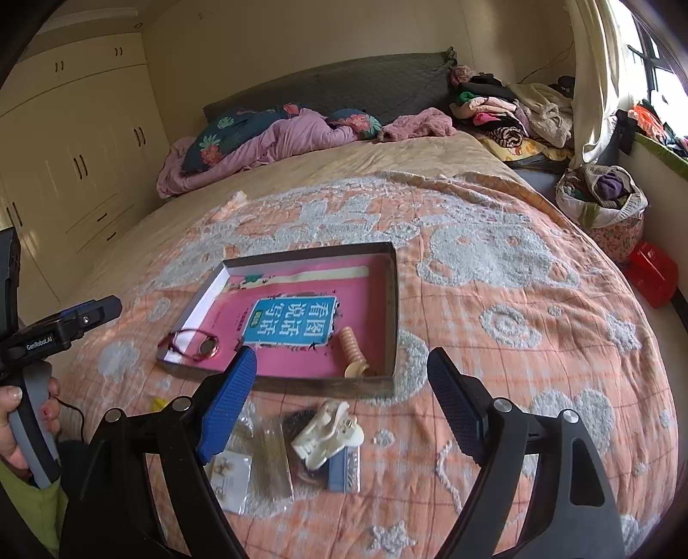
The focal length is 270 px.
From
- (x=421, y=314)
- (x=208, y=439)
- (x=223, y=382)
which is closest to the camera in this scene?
(x=208, y=439)

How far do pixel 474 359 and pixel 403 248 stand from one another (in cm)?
23.6

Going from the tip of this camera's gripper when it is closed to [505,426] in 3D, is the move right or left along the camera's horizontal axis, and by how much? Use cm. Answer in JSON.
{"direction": "right", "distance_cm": 4.7}

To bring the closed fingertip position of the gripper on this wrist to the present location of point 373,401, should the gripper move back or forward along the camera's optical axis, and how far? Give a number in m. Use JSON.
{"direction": "forward", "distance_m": 0.106}

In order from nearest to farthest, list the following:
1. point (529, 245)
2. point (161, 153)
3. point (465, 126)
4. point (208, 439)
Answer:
point (208, 439) < point (529, 245) < point (465, 126) < point (161, 153)

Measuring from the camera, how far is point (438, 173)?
0.71 metres

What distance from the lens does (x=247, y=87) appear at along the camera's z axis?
1777 mm

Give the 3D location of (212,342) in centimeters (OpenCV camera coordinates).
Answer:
(-17.7, 8.1, 32.4)

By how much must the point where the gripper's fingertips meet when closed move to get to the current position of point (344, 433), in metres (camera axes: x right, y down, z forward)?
(0.001, 0.081, 0.053)

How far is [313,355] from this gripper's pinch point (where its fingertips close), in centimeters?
17.2

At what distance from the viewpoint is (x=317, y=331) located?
1.047ft

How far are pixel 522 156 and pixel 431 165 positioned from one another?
0.83m

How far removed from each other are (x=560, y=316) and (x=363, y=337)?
0.818ft

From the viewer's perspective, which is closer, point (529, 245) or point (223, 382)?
point (223, 382)

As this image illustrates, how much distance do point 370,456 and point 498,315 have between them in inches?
8.34

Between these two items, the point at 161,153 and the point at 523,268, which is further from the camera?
the point at 161,153

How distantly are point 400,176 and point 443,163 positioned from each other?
24.3cm

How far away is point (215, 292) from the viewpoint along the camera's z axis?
0.42 m

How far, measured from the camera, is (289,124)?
1302 millimetres

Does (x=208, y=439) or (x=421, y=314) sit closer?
(x=208, y=439)

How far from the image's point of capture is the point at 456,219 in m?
0.47

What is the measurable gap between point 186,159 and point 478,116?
174.9 centimetres

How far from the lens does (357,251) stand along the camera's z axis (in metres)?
0.40

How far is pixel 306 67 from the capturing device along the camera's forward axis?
5.350 feet

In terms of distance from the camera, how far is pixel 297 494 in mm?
176

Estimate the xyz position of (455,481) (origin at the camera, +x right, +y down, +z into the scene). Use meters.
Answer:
(0.092, 0.161, 0.153)

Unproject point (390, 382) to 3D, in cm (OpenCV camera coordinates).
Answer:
(4.2, 8.7, 21.6)
